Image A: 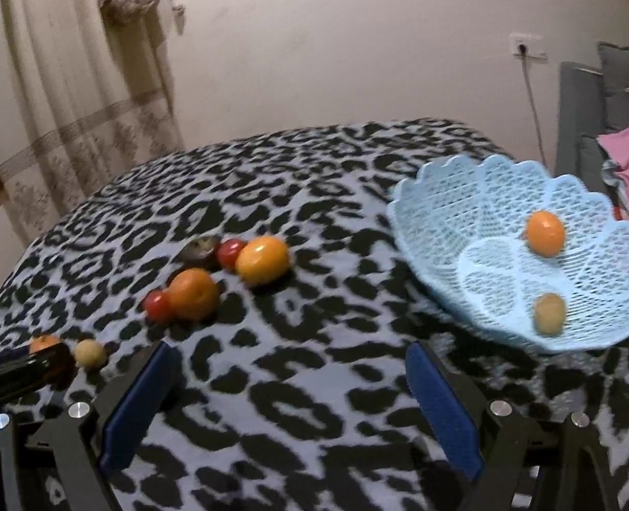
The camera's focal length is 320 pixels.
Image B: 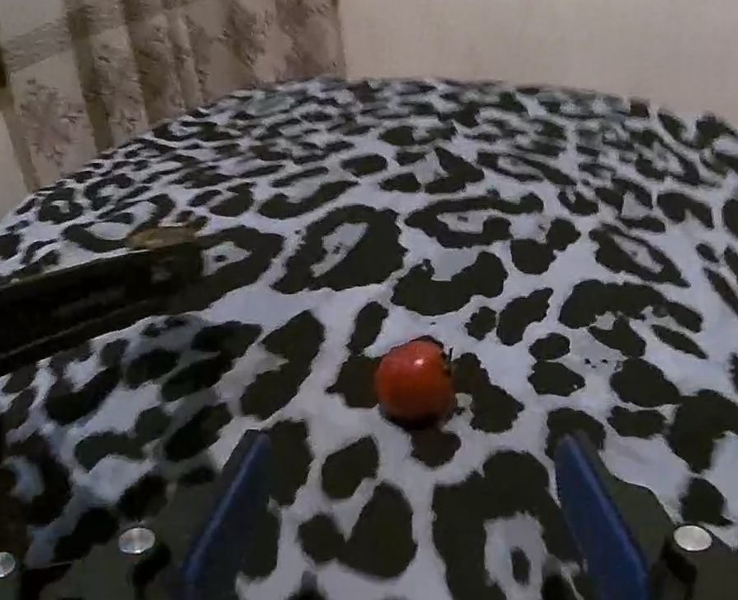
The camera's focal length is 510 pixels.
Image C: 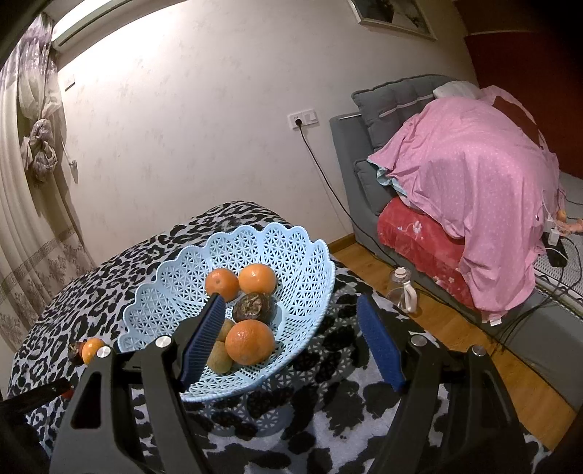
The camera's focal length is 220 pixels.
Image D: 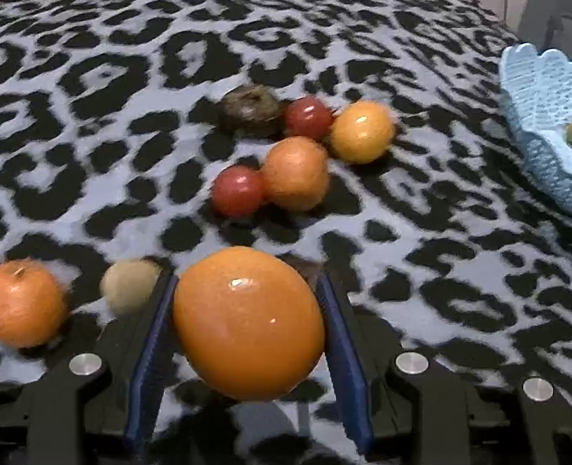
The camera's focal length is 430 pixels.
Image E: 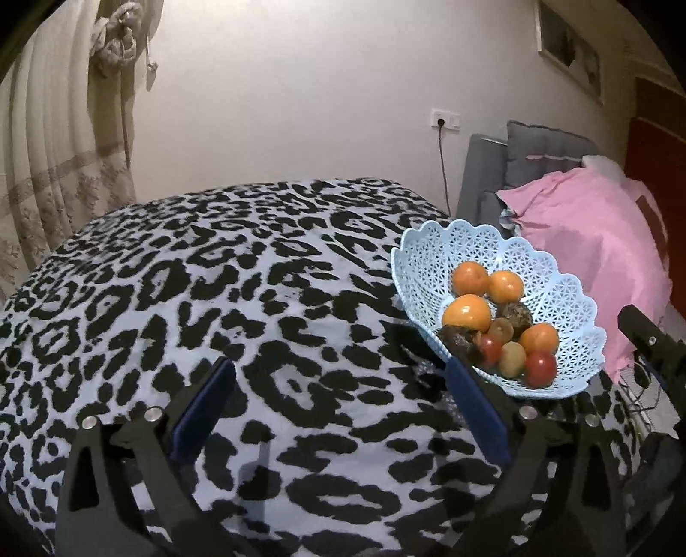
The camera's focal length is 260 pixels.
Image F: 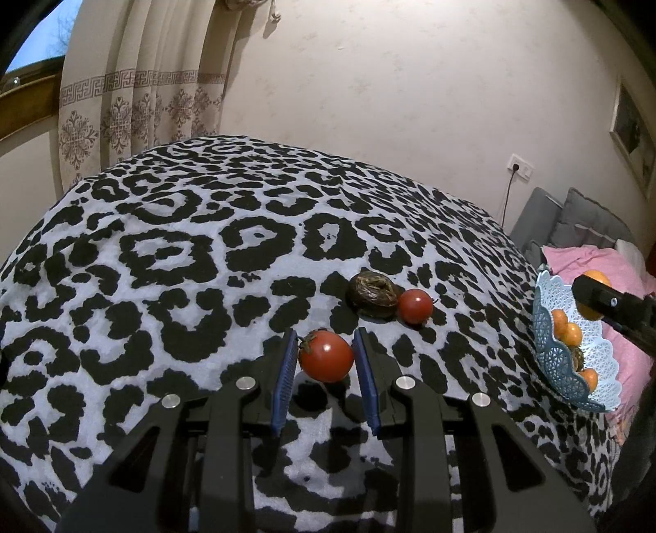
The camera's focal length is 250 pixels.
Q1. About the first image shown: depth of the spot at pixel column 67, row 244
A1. 359 mm

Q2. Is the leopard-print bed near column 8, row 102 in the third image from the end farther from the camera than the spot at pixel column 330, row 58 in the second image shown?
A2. no

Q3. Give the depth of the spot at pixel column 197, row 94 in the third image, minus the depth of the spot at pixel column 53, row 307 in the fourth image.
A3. 786 mm

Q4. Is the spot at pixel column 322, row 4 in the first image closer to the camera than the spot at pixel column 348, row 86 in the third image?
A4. yes

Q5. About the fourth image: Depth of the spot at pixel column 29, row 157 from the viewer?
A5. 226 mm

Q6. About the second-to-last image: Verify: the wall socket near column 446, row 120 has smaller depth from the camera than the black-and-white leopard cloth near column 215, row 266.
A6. no

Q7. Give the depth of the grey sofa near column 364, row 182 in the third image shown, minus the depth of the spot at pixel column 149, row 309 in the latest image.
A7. 1058 mm

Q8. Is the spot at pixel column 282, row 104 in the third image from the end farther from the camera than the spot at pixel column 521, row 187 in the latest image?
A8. no

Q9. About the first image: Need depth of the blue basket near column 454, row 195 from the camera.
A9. 263 mm

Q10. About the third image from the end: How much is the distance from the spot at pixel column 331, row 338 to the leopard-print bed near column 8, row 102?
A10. 279 mm

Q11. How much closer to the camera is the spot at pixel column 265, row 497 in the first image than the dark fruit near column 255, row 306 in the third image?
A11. 74 mm

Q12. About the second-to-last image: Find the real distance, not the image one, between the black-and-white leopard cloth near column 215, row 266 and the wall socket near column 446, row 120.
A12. 1306 mm

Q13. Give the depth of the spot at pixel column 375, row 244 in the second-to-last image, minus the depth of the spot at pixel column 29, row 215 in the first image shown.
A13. -255 mm

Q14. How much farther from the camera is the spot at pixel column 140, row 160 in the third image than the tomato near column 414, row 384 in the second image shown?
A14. 784 mm

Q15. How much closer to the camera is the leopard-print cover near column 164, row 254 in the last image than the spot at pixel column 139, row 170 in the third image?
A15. 797 mm

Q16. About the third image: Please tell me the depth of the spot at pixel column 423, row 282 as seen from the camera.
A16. 959 mm

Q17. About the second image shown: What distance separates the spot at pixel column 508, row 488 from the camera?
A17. 160 mm

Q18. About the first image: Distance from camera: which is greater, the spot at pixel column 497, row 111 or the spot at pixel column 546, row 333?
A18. the spot at pixel column 497, row 111

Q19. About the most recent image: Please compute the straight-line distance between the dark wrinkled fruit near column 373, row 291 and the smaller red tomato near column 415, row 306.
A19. 36 mm

